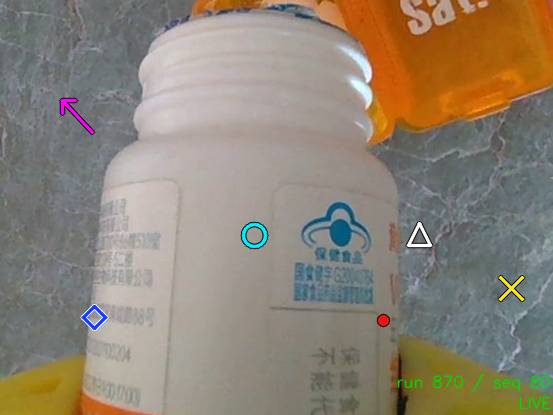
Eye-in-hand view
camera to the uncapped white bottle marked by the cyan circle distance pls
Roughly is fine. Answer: approximately 6 centimetres
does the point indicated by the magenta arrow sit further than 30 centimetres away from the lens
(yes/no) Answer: no
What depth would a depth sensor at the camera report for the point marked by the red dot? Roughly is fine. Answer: approximately 7 centimetres
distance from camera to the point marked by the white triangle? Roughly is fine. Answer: approximately 14 centimetres
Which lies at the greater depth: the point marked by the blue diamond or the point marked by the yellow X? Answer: the point marked by the yellow X
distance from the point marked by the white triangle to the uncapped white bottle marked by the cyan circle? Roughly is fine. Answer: approximately 8 centimetres
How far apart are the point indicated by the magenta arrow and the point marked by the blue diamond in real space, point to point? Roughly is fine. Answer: approximately 9 centimetres
